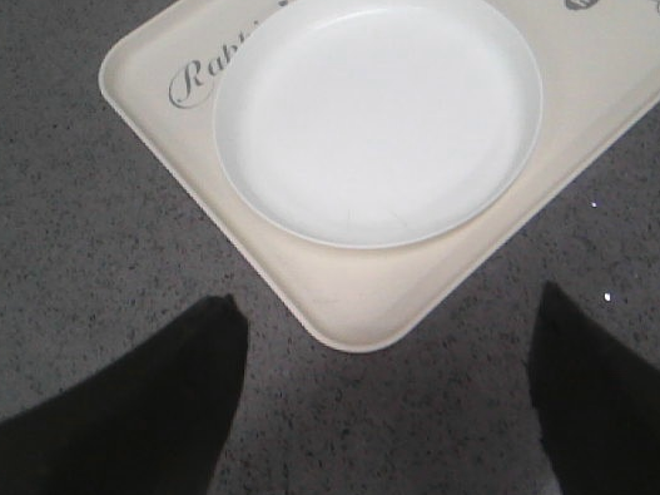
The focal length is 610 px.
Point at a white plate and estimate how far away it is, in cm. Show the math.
Location: (377, 109)
Endpoints: (214, 112), (540, 112)
Apparent size = 540 − 214 = 326 px
Physical size ≈ 18.2 cm
Distance = focal length × physical size ÷ apparent size = 610 × 18.2 ÷ 326 = 34.1 cm
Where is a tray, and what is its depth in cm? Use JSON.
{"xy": [619, 10], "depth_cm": 37.5}
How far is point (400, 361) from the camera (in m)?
0.296
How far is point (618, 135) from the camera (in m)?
0.325
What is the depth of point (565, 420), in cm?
9.9
